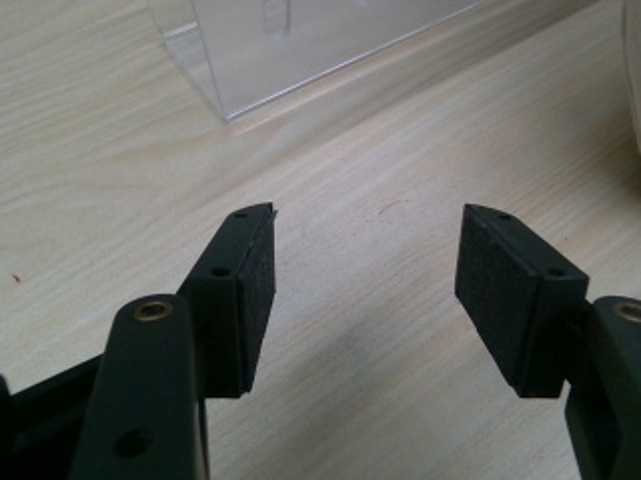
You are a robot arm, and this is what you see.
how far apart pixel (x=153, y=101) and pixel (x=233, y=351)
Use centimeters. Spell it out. Fifteen centimetres.
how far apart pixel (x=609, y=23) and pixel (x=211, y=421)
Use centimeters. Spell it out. Twenty-five centimetres.
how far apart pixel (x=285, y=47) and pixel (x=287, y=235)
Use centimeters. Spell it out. Seven centimetres.
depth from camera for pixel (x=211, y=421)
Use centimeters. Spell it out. Twelve centimetres.
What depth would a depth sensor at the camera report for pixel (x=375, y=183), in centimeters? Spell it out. Sixteen centimetres.
